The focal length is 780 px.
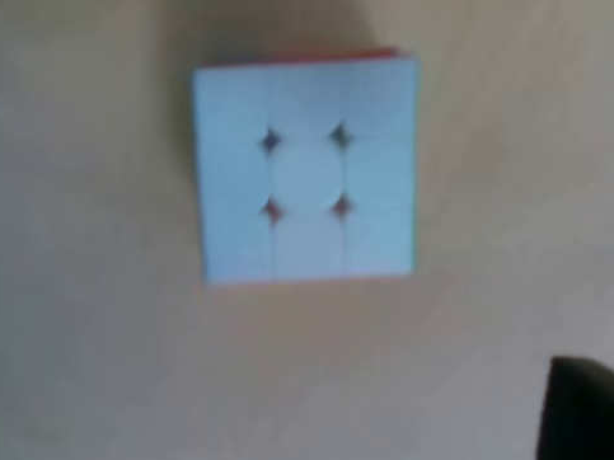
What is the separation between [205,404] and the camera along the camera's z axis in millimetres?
278

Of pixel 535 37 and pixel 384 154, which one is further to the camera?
pixel 535 37

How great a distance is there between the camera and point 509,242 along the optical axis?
0.887 feet

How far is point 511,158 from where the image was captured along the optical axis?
264mm

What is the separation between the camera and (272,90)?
20.3 cm

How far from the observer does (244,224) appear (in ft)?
0.685

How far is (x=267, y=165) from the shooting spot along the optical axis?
20.6 centimetres

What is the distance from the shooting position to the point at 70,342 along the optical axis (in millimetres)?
270

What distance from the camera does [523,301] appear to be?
27.5 cm

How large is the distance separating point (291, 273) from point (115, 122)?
0.087m

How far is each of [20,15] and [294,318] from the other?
0.437 feet

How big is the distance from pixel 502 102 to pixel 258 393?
13.0 centimetres

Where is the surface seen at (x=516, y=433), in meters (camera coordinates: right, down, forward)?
(0.076, 0.074, 0.287)

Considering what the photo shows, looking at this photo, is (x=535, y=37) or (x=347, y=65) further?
(x=535, y=37)

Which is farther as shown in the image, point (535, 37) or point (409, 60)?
point (535, 37)

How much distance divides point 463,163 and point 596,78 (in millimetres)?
49

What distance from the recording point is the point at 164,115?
255 mm

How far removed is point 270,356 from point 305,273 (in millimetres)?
72

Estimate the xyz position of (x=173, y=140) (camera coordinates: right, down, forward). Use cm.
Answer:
(-4.4, -3.0, 25.7)

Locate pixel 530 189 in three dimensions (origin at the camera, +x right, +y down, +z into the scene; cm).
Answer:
(7.5, -1.3, 26.7)

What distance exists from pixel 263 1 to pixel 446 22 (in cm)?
5.9
